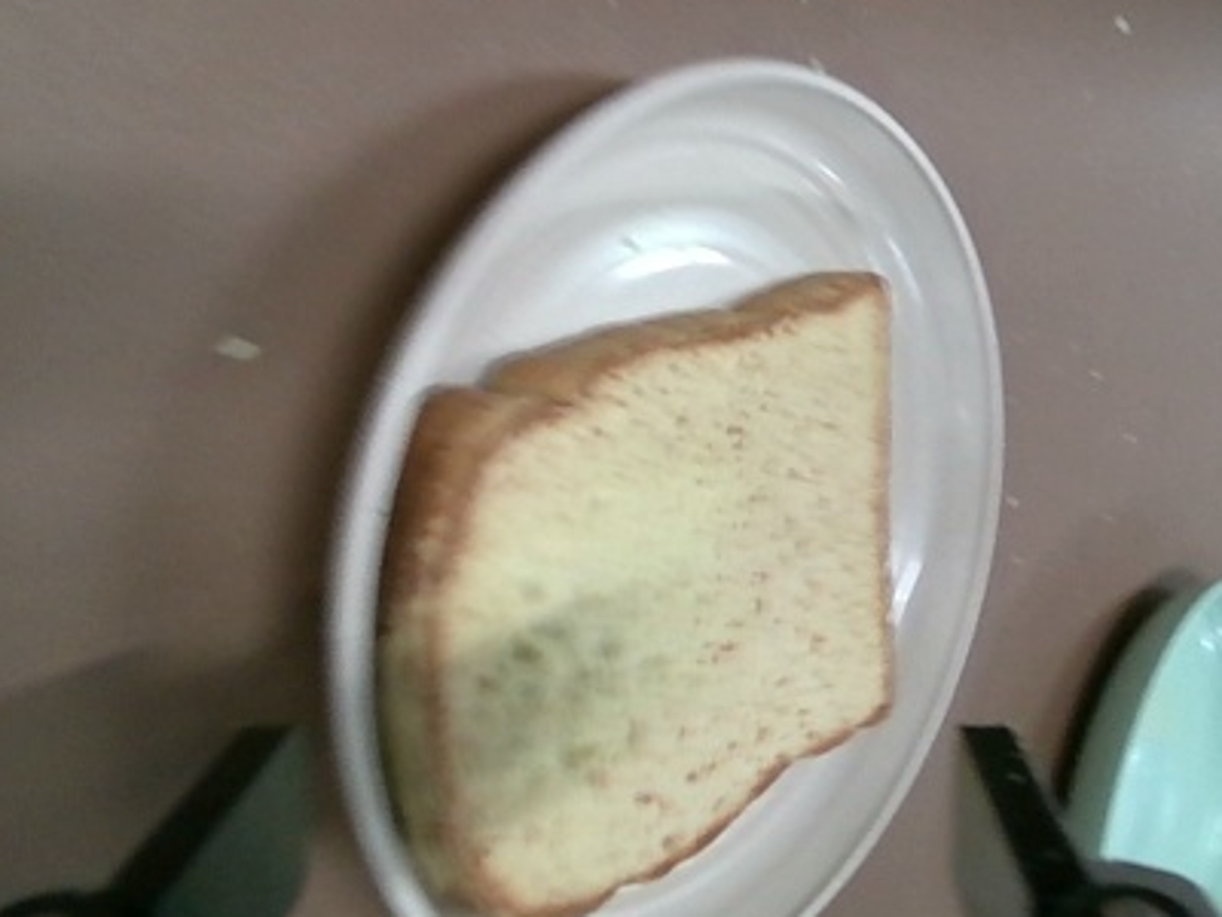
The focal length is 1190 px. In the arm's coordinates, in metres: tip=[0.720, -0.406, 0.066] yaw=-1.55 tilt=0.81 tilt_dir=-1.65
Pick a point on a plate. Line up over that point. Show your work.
Plate: pixel (719, 181)
Going straight down, the gripper lands at: (417, 645)
Offset right in the picture ~ 0.089 m
Offset up in the picture ~ 0.073 m
Picture right, in the arm's axes = (cos(yaw), sin(yaw)) = (cos(-1.55), sin(-1.55)) = (0.021, -1.000)
Picture up, in the arm's axes = (-sin(yaw), cos(yaw)) = (1.000, 0.021)
Move = offset right * picture right + offset up * picture up = 0.089 * (0.021, -1.000) + 0.073 * (1.000, 0.021) = (0.075, -0.087) m
Target = tip + move = (0.720, -0.406) + (0.075, -0.087) = (0.795, -0.493) m
Length of the move = sqrt(0.075**2 + (-0.087)**2) = 0.115 m
Already lined up (within 0.02 m)? 0.115 >= 0.02, so no
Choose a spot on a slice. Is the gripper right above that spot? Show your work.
Slice: pixel (630, 618)
Going straight down, the gripper lands at: (417, 645)
Offset right in the picture ~ 0.054 m
Offset up in the picture ~ -0.014 m, ignoring height (the point only appears above the landing spot because of the viewpoint)
Picture right, in the arm's axes = (cos(yaw), sin(yaw)) = (cos(-1.55), sin(-1.55)) = (0.021, -1.000)
Picture up, in the arm's axes = (-sin(yaw), cos(yaw)) = (1.000, 0.021)
Move = offset right * picture right + offset up * picture up = 0.054 * (0.021, -1.000) + (-0.014) * (1.000, 0.021) = (-0.013, -0.054) m
Target = tip + move = (0.720, -0.406) + (-0.013, -0.054) = (0.707, -0.460) m
Length of the move = sqrt((-0.013)**2 + (-0.054)**2) = 0.056 m
Lined up (within 0.02 m)? 0.056 >= 0.02, so no
